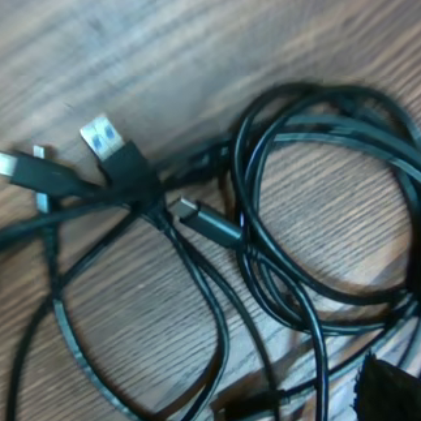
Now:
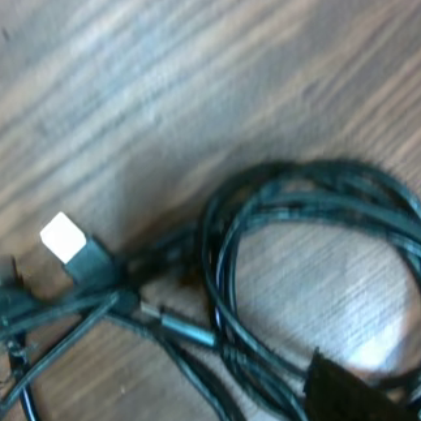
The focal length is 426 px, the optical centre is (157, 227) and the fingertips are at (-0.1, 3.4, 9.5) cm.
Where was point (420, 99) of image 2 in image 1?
out of view
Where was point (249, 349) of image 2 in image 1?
[268, 249]
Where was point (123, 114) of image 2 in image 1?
[176, 21]
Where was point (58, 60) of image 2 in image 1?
out of view
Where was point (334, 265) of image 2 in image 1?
[344, 187]
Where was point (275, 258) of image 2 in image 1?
[294, 175]
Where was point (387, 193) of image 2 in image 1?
[401, 125]
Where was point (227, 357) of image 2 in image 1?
[249, 253]
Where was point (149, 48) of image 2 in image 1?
out of view
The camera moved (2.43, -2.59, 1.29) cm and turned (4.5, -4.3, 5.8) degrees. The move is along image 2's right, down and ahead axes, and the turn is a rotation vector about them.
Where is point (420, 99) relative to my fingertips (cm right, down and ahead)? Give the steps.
Same point in image 1: out of view, so can't triangulate
Depth by eye ≈ 15.1 cm
Right of the camera = (x − centre x) × depth ÷ focal length = (420 − 157) × 15.1 ÷ 426 = 9.3 cm
Down from the camera = (y − centre y) × depth ÷ focal length = (99 − 227) × 15.1 ÷ 426 = -4.5 cm
From the fingertips = (right, down, depth) − fingertips = (9.3, -4.5, 15.1) − (-0.1, 3.4, 9.5) = (9.4, -7.9, 5.6) cm
Between the fingers? no
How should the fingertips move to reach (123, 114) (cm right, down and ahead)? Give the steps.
Same point in image 1: (176, 21)
Lens distortion: small
With the camera's turn undone = (176, 21) rotated by (-4.5, 4.3, -5.8) degrees = (188, 58)
Shift in x = 188 − 123 = 65 px
Pixels from centre = 188 − 157 = 31 px
Depth = (focal length × move right − pixels from centre × move ahead) ÷ shift = (426 × 2.43 − 31 × 1.29) ÷ 65 = (1035.18 − 39.99) ÷ 65 = 995.19 ÷ 65 = 15.3 cm
Right of the camera = (x − centre x) × depth ÷ focal length = (123 − 157) × 15.3 ÷ 426 = -1.2 cm
Down from the camera = (y − centre y) × depth ÷ focal length = (114 − 227) × 15.3 ÷ 426 = -4.1 cm
From the fingertips = (right, down, depth) − fingertips = (-1.2, -4.1, 15.3) − (-0.1, 3.4, 9.5) = (-1.1, -7.5, 5.8) cm
Between the fingers? no
